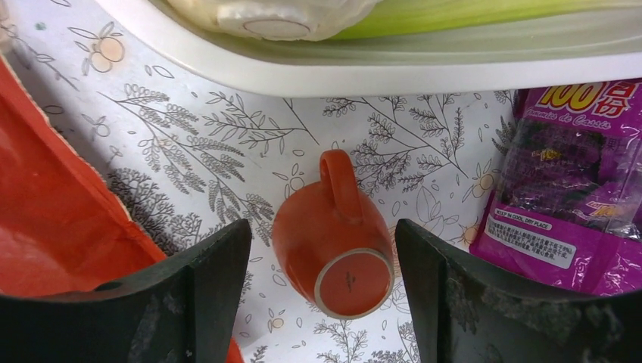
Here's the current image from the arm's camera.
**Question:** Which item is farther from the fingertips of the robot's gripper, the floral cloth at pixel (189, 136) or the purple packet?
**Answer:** The purple packet.

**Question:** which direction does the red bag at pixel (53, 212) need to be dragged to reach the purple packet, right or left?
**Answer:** Right.

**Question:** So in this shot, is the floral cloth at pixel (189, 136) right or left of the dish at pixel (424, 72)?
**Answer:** Left.

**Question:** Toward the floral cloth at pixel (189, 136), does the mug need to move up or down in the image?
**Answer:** Up.

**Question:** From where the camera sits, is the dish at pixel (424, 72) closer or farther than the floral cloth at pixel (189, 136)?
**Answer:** Closer.

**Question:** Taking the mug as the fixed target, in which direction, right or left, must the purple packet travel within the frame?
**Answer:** Left.

